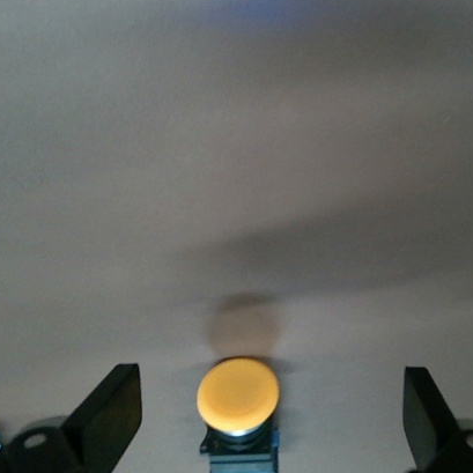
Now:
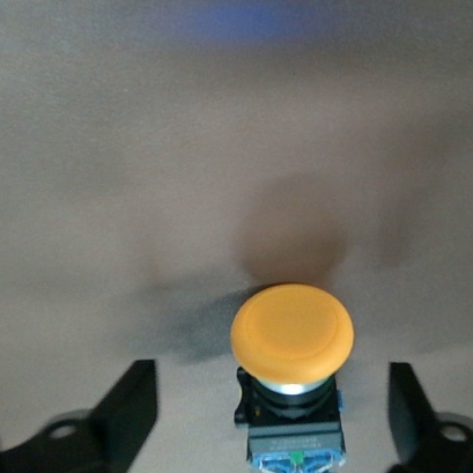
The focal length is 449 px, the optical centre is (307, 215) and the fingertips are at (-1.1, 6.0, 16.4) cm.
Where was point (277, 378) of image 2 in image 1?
[226, 426]
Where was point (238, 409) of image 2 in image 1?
[203, 443]
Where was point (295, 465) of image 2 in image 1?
out of view
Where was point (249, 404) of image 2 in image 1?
[210, 439]
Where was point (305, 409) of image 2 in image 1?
[247, 445]
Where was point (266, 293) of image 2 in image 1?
[220, 366]
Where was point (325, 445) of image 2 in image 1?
[262, 470]
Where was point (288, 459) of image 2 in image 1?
out of view
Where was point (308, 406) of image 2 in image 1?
[248, 443]
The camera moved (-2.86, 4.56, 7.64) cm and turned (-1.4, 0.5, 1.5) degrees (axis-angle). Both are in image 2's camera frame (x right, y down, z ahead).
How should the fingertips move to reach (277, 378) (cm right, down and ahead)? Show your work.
Match in image 1: (226, 426)
Lens distortion: small
Corrected for the turn = (226, 426) rotated by (1.4, -0.5, -1.5) degrees = (228, 415)
Disparity in x = 228 - 277 = -49 px
Pixels from centre = 228 - 307 = -79 px
Depth = (focal length · move right - pixels from centre · move ahead) / disparity = (449 · (-2.86) - (-79) · 7.64) / (-49) = (-1284.14 - (-603.56)) / (-49) = -680.58 / (-49) = 13.9 cm
Right of the camera = (x - centre x) · depth / focal length = (277 - 307) · 13.9 / 449 = -0.9 cm
Down from the camera = (y - centre y) · depth / focal length = (378 - 215) · 13.9 / 449 = 5.0 cm
Offset = (right, down, depth) - fingertips = (-0.9, 5.0, 13.9) - (-1.1, 6.0, 16.4) = (0.2, -1.0, -2.5) cm
Would closing now pinch that exact spot? maybe
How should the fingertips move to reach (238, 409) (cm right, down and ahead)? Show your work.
Match in image 1: (203, 443)
Lens distortion: small
Corrected for the turn = (203, 443) rotated by (1.4, -0.5, -1.5) degrees = (206, 432)
Disparity in x = 206 - 238 = -32 px
Pixels from centre = 206 - 307 = -101 px
Depth = (focal length · move right - pixels from centre · move ahead) / disparity = (449 · (-2.86) - (-101) · 7.64) / (-32) = (-1284.14 - (-771.64)) / (-32) = -512.5 / (-32) = 16.0 cm
Right of the camera = (x - centre x) · depth / focal length = (238 - 307) · 16.0 / 449 = -2.5 cm
Down from the camera = (y - centre y) · depth / focal length = (409 - 215) · 16.0 / 449 = 6.9 cm
Offset = (right, down, depth) - fingertips = (-2.5, 6.9, 16.0) - (-1.1, 6.0, 16.4) = (-1.4, 0.9, -0.4) cm
Would closing now pinch that exact spot? yes
